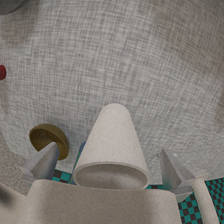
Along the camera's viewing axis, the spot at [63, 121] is 20.4 centimetres out.
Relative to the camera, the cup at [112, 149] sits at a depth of 9.0 centimetres.
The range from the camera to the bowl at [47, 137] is 22.1 centimetres.
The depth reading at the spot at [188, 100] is 17.1 centimetres.
